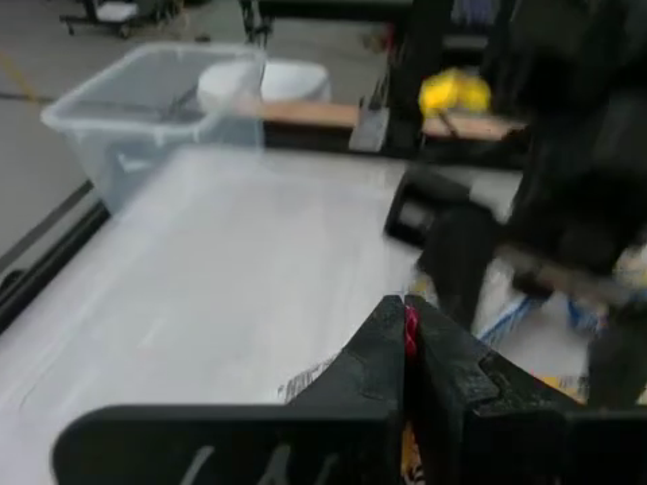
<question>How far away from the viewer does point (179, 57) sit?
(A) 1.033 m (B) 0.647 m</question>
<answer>(B)</answer>
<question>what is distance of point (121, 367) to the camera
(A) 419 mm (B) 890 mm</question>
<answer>(A)</answer>
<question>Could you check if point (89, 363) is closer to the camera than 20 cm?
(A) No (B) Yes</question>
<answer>(A)</answer>
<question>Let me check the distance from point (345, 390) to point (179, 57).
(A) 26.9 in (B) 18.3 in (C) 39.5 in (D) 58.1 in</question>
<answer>(A)</answer>
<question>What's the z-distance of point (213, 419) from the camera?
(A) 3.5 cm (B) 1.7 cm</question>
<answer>(A)</answer>
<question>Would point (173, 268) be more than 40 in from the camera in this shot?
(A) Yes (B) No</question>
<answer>(B)</answer>
